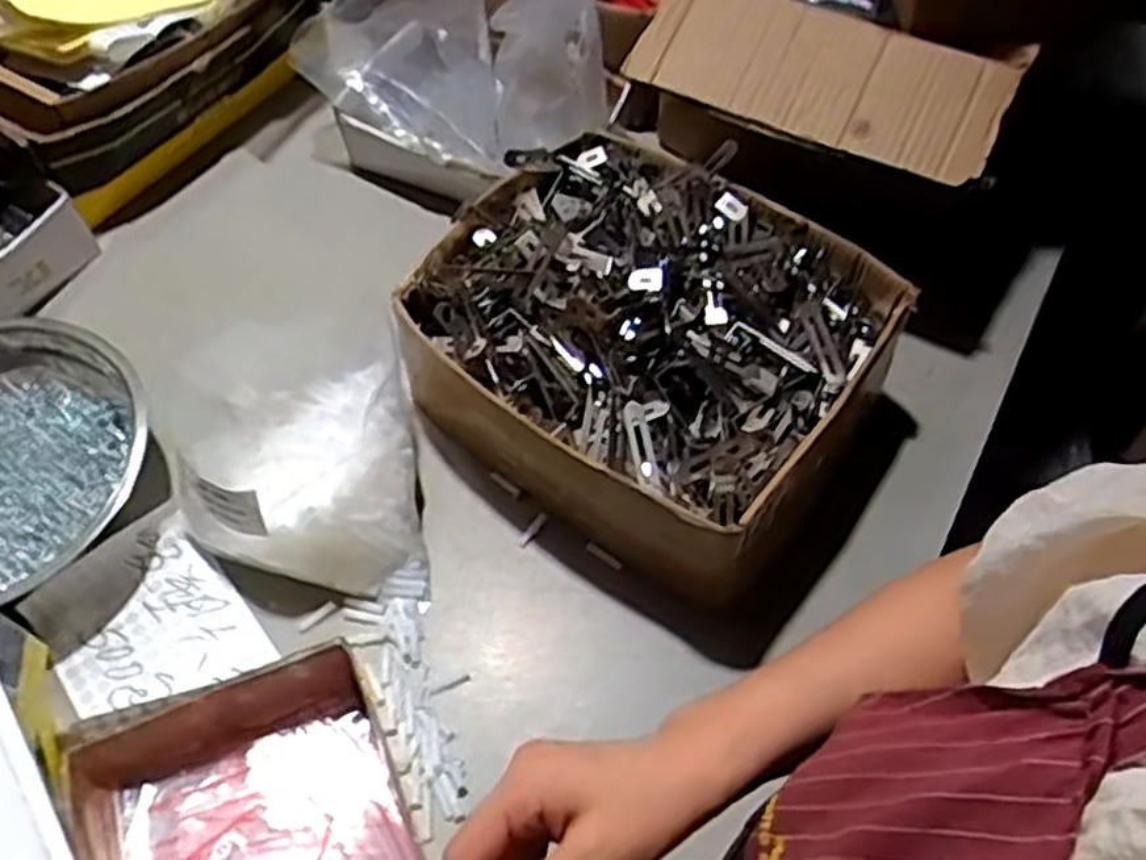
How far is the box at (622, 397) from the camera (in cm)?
71.2
